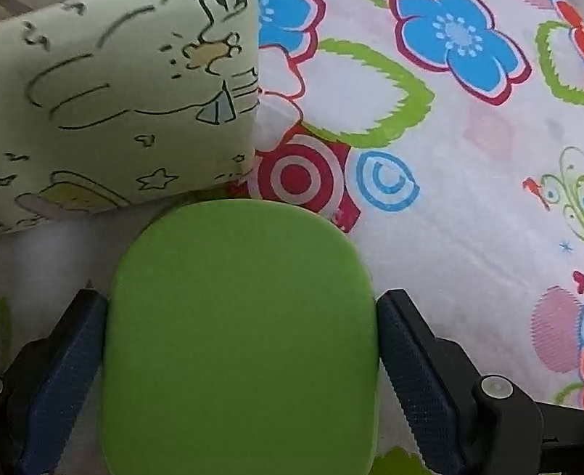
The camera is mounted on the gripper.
Which would the camera see as farther away: the spot at [469, 396] or the spot at [496, 303]?
The spot at [496, 303].
the depth at the spot at [203, 190], in centimeters? Roughly is fine.
Approx. 17 centimeters.
Is the spot at [194, 462] nearer to the camera than the spot at [93, 242], or the other way round?
The spot at [194, 462].
Need depth of the spot at [93, 278] from the camera. Measure in centimeters. Roughly is fine.
Approx. 15 centimeters.
What distance separates the spot at [1, 162] from the camera, in centimeters? Roughly is fine.
Approx. 10 centimeters.
How far is the spot at [469, 396] located from the spot at [93, 242], in centimeters? Roughly is fine.
Approx. 14 centimeters.
Between the spot at [203, 190] and the spot at [1, 162], what's the distance, in centimeters? Roughly is fine.
Approx. 8 centimeters.
